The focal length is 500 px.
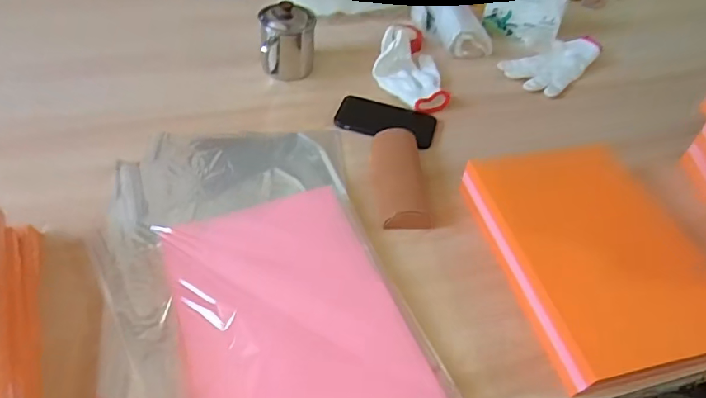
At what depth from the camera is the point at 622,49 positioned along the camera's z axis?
1018 millimetres

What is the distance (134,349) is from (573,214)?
52.0 cm

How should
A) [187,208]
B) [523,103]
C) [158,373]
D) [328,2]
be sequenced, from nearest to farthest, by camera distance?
[158,373] < [187,208] < [523,103] < [328,2]

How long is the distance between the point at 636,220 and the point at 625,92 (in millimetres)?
479

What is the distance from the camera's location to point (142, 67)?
0.894 metres

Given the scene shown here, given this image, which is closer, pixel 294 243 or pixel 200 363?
pixel 200 363

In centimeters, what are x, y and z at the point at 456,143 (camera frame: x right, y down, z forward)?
(16.2, -8.7, 78.7)

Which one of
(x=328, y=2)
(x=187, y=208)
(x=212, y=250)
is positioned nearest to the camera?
(x=212, y=250)

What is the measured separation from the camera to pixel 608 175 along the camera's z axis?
0.602 metres

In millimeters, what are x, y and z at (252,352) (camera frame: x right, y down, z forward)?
(-95, 146, 476)

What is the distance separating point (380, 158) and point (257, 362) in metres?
0.335

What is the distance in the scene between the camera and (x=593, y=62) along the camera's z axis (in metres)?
1.029

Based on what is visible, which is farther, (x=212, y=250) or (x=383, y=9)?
(x=383, y=9)

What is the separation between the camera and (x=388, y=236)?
0.644m

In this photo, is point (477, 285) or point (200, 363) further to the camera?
point (477, 285)

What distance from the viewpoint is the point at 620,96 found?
955 millimetres

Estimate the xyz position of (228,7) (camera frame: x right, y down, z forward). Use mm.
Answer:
(-249, -380, 1002)

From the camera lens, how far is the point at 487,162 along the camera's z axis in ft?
2.202

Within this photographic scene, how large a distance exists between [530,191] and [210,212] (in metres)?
0.409

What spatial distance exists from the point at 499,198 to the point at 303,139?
288 mm

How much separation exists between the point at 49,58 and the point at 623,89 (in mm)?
1053

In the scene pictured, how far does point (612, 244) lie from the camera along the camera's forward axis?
59.7cm

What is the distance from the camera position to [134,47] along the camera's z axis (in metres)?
0.929
